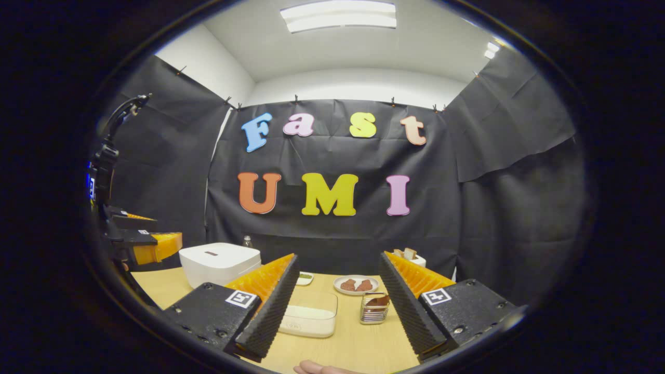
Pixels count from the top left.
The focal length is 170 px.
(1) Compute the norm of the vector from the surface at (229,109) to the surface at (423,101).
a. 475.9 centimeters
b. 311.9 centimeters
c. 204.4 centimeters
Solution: c
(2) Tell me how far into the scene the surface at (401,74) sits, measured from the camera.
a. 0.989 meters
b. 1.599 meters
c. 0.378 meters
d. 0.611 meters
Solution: b
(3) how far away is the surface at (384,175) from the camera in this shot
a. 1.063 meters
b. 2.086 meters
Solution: a
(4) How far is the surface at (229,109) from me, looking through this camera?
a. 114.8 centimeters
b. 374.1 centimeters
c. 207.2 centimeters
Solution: a
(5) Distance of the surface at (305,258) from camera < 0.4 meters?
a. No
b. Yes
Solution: a
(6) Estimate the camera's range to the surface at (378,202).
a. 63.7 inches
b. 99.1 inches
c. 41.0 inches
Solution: c
